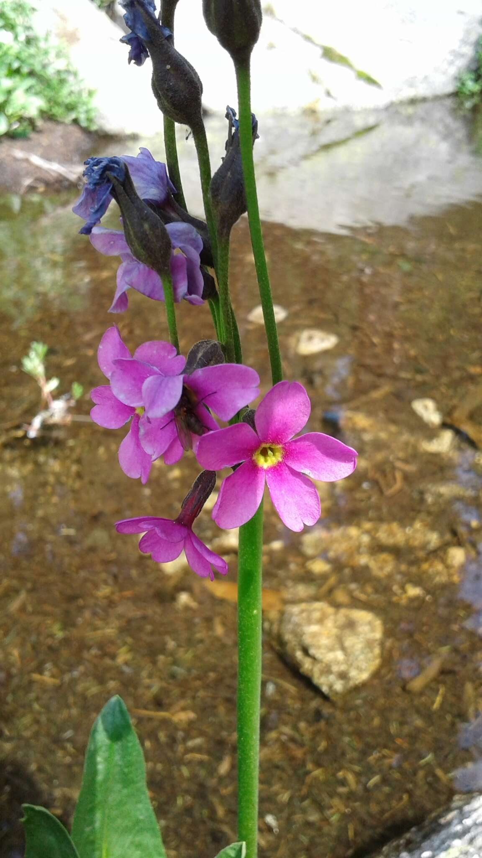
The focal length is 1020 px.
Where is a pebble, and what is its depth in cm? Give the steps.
Position in the image: (329, 644)
Edges: (270, 623), (380, 662)
Apparent size = √((380 - 270)² + (662 - 623)²) = 117 px
True size ≈ 4.5 cm
Distance from the camera = focal length · true size / apparent size = 1020 · 4.5 / 117 = 39.2 cm
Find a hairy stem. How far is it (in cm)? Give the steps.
Position in the image: (254, 218)
Edges: (238, 63), (274, 383)
Apparent size = √((274 - 238)² + (383 - 63)²) = 322 px
True size ≈ 6.1 cm
Distance from the camera = focal length · true size / apparent size = 1020 · 6.1 / 322 = 19.3 cm
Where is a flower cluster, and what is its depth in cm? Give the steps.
Position in the image: (198, 378)
Edges: (125, 0), (224, 570)
Apparent size = √((224 - 125)² + (570 - 0)²) = 579 px
True size ≈ 11.4 cm
Distance from the camera = focal length · true size / apparent size = 1020 · 11.4 / 579 = 20.1 cm
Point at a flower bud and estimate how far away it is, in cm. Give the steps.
Position in the image: (231, 179)
Edges: (224, 237), (234, 110)
Apparent size = √((234 - 224)² + (237 - 110)²) = 127 px
True size ≈ 2.5 cm
Distance from the camera = focal length · true size / apparent size = 1020 · 2.5 / 127 = 20.1 cm
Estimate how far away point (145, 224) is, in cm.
19.7
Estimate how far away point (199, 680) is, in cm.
38.8
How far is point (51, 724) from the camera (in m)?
0.367
